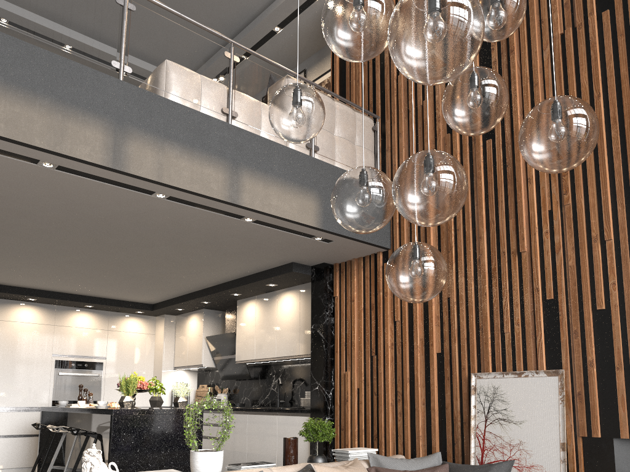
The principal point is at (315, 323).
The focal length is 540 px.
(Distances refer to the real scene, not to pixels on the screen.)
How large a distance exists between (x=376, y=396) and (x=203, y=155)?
2.60m

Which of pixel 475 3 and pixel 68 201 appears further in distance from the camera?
pixel 68 201

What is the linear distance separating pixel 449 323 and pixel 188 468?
2798mm

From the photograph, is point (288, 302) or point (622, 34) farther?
point (288, 302)

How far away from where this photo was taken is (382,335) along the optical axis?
16.4 ft

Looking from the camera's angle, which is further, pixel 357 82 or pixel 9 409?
pixel 9 409

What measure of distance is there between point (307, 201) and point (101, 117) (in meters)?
1.68

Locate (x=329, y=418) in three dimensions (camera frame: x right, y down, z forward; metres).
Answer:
(0.14, 0.94, 5.36)

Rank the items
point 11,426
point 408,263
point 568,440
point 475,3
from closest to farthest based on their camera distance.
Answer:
point 475,3, point 408,263, point 568,440, point 11,426

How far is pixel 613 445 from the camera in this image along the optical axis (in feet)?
11.4

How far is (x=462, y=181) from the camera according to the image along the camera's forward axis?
1.64 meters

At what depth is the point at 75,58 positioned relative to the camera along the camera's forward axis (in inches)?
282

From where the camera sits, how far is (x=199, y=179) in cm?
373

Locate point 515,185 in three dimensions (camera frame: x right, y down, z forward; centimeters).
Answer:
(154, -107, 415)

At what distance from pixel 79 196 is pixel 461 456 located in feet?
11.4

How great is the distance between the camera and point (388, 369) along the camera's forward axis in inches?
193

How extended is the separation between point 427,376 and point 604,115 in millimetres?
2325

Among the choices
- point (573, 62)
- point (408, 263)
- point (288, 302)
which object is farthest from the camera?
point (288, 302)

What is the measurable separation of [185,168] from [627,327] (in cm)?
308

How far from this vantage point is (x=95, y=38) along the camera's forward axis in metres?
3.43

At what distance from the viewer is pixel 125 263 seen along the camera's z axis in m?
5.61

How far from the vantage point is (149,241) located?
484 cm

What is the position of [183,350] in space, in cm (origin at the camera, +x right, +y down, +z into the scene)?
(-197, 40, 806)
